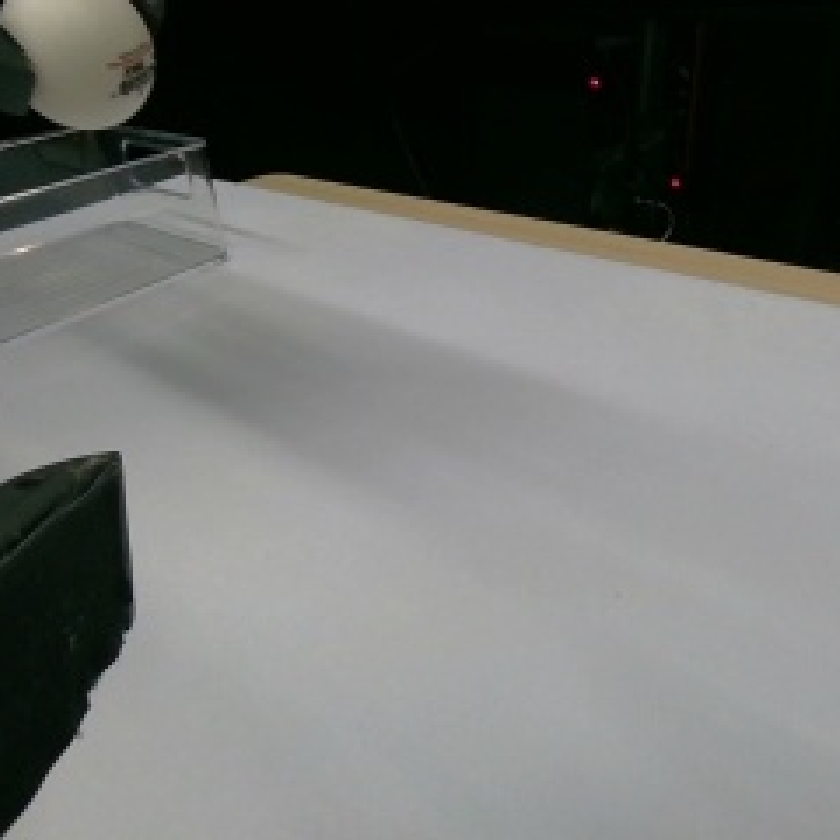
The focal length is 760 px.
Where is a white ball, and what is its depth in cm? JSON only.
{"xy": [85, 43], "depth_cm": 19.6}
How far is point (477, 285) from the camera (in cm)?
45.4
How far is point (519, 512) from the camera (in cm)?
27.3
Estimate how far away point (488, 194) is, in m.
1.67
